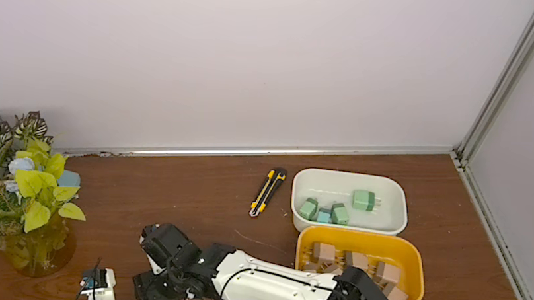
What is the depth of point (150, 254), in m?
0.77
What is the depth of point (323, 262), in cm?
100.4
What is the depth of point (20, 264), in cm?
100.8
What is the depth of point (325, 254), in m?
1.00
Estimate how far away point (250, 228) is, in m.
1.09
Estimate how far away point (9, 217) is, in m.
0.88
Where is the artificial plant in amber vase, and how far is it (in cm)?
(22, 189), 81.9 cm
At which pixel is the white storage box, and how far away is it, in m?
(342, 199), 1.111 m
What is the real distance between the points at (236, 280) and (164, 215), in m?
0.48
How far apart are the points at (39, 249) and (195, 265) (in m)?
0.43
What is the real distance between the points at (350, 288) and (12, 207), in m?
0.64
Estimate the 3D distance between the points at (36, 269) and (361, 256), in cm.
68.3
